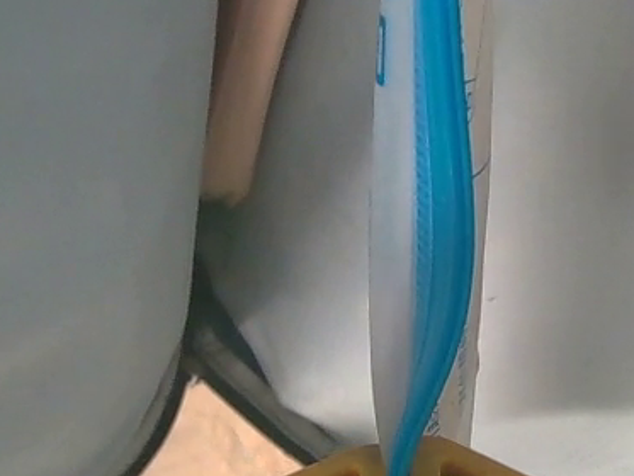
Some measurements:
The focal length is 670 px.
How far does the point at column 417, row 272 lie from the point of view of this shot (cm)?
6.9
Determine whether the point at column 418, row 405 is positioned at a distance of less than 20 cm from the camera. Yes or no?
Yes
Compared with the point at column 260, row 339, is the point at column 379, row 182 farther from the camera? Yes or no?
No
What's the depth to the point at column 401, row 53 (cm)?
6.7
Let me know the depth of the point at column 391, row 204. In cm, please.
7.1
Estimate the distance that separates the point at column 417, row 272 and the point at column 391, row 204. In cm, please.
0.8
